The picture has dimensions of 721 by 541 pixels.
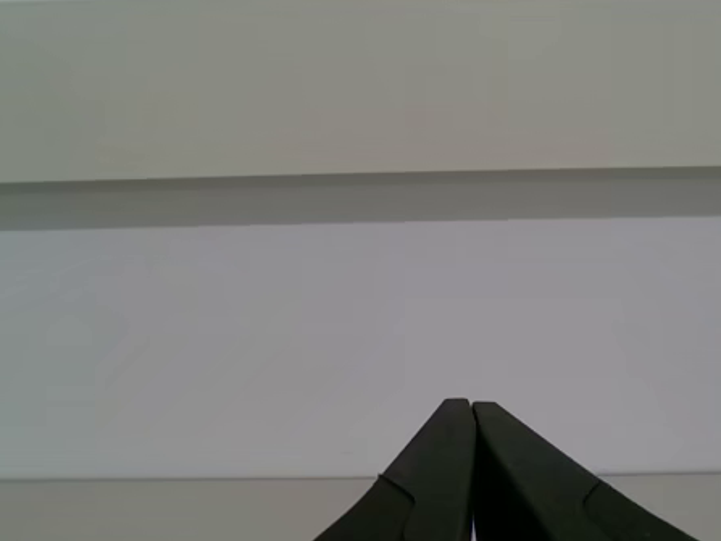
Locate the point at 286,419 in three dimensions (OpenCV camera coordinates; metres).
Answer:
(-0.066, 0.133, 0.560)

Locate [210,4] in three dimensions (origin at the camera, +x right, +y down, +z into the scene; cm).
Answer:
(-9.8, -17.5, 43.2)

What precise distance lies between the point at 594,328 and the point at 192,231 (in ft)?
1.13

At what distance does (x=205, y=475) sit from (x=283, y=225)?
24.9cm

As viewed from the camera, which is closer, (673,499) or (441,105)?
(441,105)

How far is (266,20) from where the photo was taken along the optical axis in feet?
1.42

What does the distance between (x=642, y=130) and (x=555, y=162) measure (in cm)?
6.5

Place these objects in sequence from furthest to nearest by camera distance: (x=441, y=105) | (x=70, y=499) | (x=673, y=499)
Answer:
1. (x=70, y=499)
2. (x=673, y=499)
3. (x=441, y=105)

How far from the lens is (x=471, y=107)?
442 mm

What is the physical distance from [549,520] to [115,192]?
0.52 meters

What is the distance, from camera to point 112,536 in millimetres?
530

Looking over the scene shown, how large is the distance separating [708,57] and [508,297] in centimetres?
22.6

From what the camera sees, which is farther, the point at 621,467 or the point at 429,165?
the point at 621,467

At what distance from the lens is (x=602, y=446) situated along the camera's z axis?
0.54 m

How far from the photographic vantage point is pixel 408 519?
0.204 feet

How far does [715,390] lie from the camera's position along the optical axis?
51.4 centimetres

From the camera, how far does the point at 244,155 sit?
1.549 feet

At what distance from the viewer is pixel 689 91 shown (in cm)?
42.3

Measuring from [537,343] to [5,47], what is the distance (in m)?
0.45

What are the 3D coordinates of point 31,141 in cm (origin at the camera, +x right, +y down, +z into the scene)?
(-24.0, -9.4, 48.5)

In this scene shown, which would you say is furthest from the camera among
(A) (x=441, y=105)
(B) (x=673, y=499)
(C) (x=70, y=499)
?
(C) (x=70, y=499)

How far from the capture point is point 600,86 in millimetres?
428
